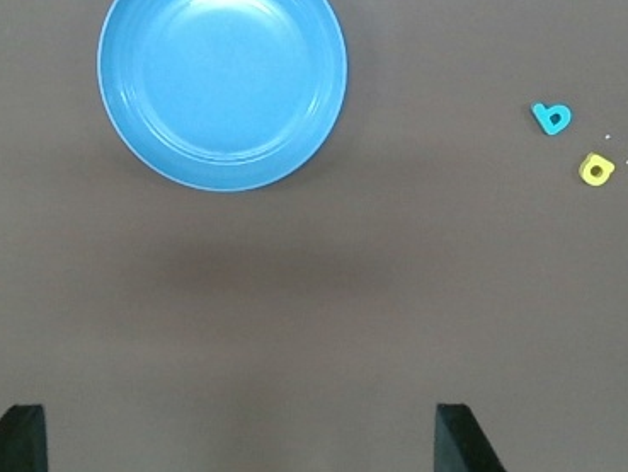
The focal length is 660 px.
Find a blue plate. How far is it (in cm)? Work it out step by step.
Location: (220, 46)
Edges: (97, 66), (346, 66)
Apparent size = 346 - 97 = 249 px
Physical size ~ 19.7 cm
Depth = focal length * physical size / apparent size = 660 * 19.7 / 249 = 52.2 cm
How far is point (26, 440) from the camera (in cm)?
13.8
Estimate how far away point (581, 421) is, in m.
0.63
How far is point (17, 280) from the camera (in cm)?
59.2
